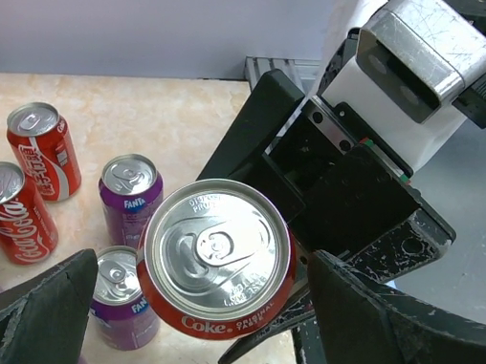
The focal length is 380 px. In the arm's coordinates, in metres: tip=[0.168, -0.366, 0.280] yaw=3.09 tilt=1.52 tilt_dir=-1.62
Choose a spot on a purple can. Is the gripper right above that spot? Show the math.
Purple can: pixel (128, 322)
Spot straight below the gripper: (202, 260)
Offset right in the picture ≈ -0.061 m
Offset up in the picture ≈ 0.039 m (as if seen from straight overhead; perspective puts the point's pixel below the landing spot)
Picture right, in the arm's axes = (cos(yaw), sin(yaw)) = (cos(3.09), sin(3.09)) = (-0.999, 0.052)
Picture up, in the arm's axes = (-sin(yaw), cos(yaw)) = (-0.052, -0.999)
Move = offset right × picture right + offset up × picture up = -0.061 × (-0.999, 0.052) + 0.039 × (-0.052, -0.999) = (0.059, -0.042) m
Target = tip + move = (0.168, -0.366) + (0.059, -0.042) = (0.227, -0.408) m
Distance to move = √(0.059² + (-0.042)²) = 0.072 m
Lined up (within 0.02 m)? 0.072 ≥ 0.02, so no
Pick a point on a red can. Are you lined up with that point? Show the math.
Red can: pixel (38, 136)
Spot straight below the gripper: (202, 260)
Offset right in the picture ≈ -0.172 m
Offset up in the picture ≈ 0.220 m
Picture right, in the arm's axes = (cos(yaw), sin(yaw)) = (cos(3.09), sin(3.09)) = (-0.999, 0.052)
Picture up, in the arm's axes = (-sin(yaw), cos(yaw)) = (-0.052, -0.999)
Move = offset right × picture right + offset up × picture up = -0.172 × (-0.999, 0.052) + 0.220 × (-0.052, -0.999) = (0.160, -0.229) m
Target = tip + move = (0.168, -0.366) + (0.160, -0.229) = (0.328, -0.595) m
Distance to move = √(0.160² + (-0.229)²) = 0.279 m
Lined up (within 0.02 m)? 0.279 ≥ 0.02, so no
